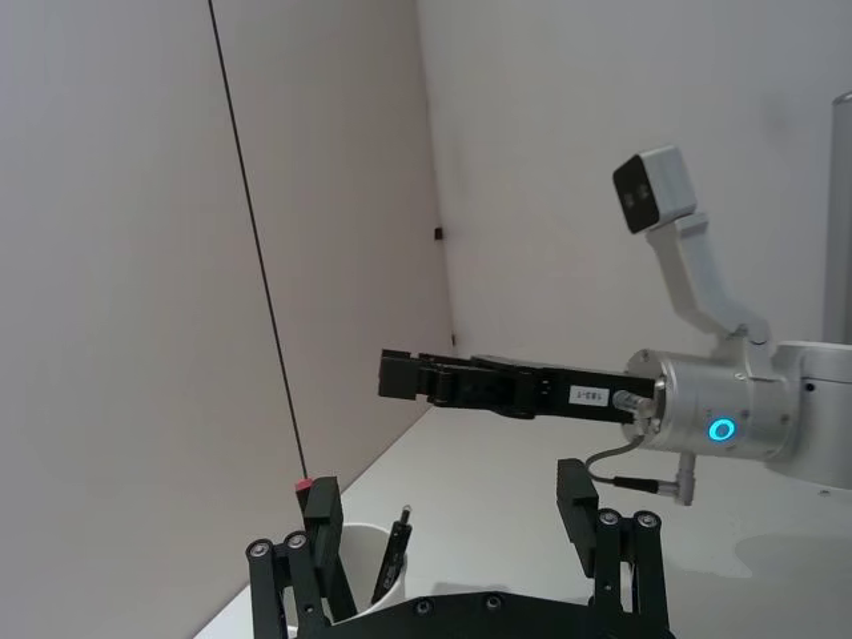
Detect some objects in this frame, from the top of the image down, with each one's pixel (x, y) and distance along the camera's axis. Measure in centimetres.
white cup: [362, 546], 33.9 cm
black pen: [392, 565], 30.0 cm

